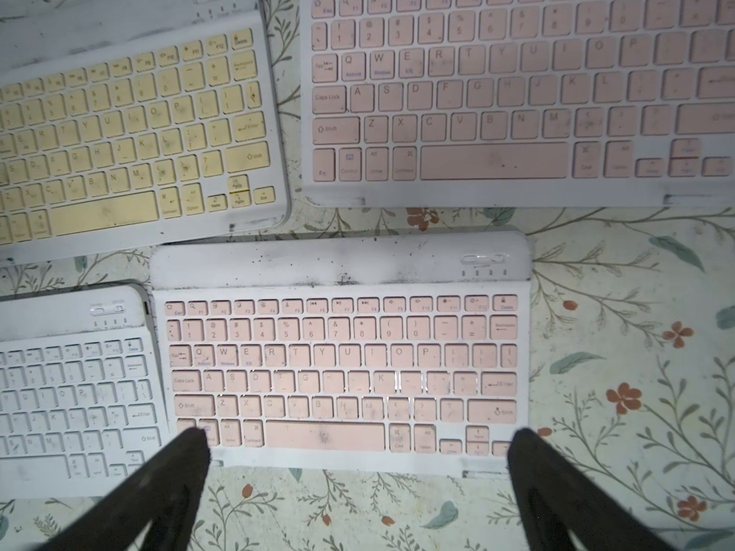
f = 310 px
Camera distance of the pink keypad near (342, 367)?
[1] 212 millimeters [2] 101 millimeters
[1]

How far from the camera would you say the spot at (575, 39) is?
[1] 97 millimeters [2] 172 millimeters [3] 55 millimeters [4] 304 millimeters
[2]

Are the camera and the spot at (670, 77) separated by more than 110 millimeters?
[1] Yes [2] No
[1]

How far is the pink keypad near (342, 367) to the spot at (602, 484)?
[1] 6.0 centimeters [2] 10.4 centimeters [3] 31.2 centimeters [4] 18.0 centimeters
[4]

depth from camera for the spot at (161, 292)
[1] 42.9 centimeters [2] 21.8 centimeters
[2]

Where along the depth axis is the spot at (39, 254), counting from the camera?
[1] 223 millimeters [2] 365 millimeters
[1]

